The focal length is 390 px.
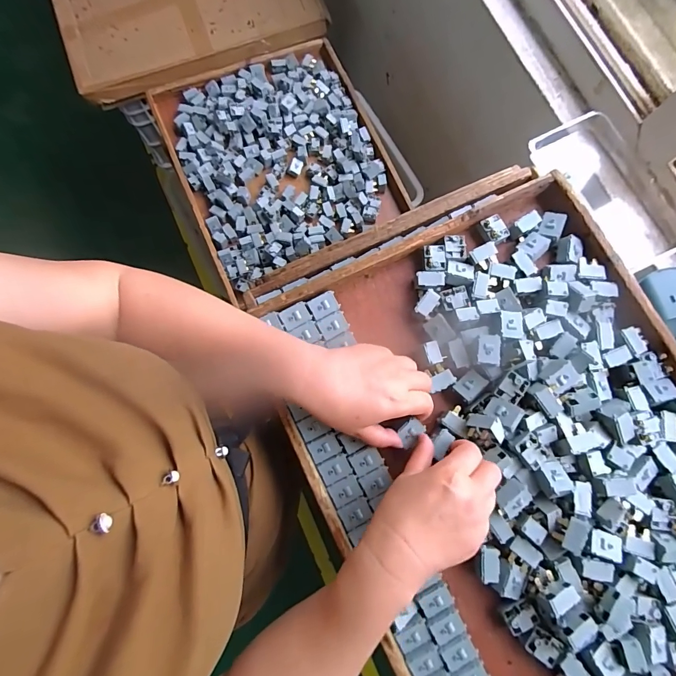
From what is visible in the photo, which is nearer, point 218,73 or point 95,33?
point 218,73

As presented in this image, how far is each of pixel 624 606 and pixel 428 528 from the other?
19.9cm

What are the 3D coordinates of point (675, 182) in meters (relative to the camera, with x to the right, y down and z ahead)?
(0.469, -0.216, 0.539)

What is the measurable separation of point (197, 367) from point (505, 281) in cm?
32.7

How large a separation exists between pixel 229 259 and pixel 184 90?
0.40 metres

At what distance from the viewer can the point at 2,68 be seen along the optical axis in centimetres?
175.5

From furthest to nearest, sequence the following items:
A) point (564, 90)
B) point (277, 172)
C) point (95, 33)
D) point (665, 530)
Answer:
point (95, 33), point (277, 172), point (564, 90), point (665, 530)

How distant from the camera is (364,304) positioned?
0.44 metres

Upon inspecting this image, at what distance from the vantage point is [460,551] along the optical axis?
11.96 inches

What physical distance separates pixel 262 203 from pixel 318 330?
453 mm

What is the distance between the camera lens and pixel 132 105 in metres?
1.06

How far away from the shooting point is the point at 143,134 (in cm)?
121.9

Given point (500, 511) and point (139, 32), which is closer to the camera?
point (500, 511)

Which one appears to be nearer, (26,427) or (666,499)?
(26,427)

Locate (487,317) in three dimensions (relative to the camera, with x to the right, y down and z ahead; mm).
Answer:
(156, -21, 404)

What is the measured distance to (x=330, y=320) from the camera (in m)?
0.41

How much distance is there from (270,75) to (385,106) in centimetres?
43.5

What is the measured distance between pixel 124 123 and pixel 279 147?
61.56 inches

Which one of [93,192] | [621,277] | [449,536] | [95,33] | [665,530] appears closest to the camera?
[449,536]

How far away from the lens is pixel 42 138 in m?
1.81

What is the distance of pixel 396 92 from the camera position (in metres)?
1.10

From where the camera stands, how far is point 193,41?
1017 mm

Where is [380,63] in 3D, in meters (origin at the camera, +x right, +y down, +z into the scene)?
(0.117, -0.768, 1.083)
